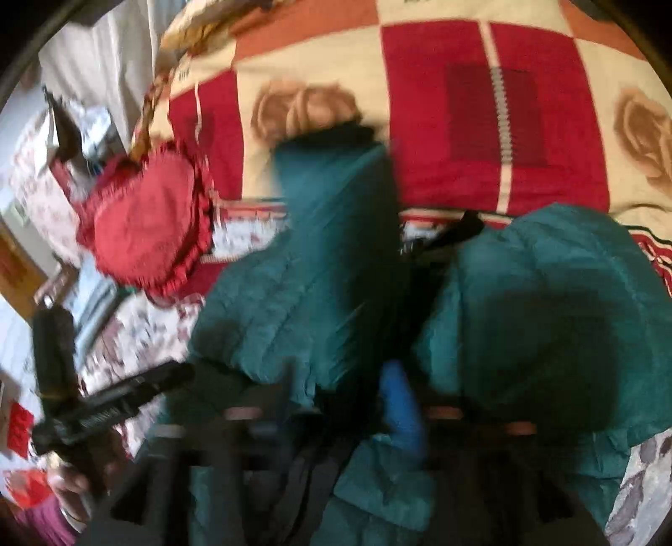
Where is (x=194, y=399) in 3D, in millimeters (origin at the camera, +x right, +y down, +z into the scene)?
(-154, 109, 232)

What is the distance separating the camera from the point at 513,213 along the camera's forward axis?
0.789 ft

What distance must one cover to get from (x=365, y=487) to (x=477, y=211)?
0.297 meters

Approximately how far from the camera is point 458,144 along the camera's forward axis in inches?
9.45

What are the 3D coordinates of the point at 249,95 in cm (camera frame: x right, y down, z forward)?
(-15.6, -35.1, 33.1)

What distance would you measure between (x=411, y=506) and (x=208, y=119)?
2.110 feet

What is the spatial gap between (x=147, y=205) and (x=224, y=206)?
9.16 inches

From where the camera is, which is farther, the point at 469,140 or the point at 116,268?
the point at 116,268

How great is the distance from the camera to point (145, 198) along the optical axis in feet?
1.541

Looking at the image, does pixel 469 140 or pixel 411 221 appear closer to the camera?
pixel 469 140

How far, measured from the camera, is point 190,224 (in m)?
0.499

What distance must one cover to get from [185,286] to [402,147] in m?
0.536

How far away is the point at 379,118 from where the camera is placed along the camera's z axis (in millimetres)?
274

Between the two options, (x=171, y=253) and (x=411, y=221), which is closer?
(x=411, y=221)

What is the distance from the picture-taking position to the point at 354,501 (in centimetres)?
12.8

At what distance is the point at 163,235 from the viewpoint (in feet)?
1.593

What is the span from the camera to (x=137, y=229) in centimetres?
47.2

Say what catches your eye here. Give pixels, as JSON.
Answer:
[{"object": "sleeve", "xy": [336, 235]}]
